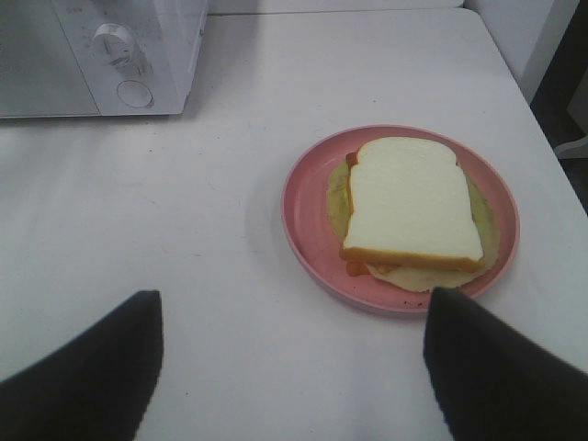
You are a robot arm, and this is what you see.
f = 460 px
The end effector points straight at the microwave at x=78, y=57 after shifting 0.21 meters to the left and 0.04 meters up.
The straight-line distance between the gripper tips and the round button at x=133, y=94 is 0.44 meters.
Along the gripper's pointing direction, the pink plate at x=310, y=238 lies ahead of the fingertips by 0.28 meters.
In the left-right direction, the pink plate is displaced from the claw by 0.02 meters to the right.
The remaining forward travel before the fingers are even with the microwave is 0.39 meters.
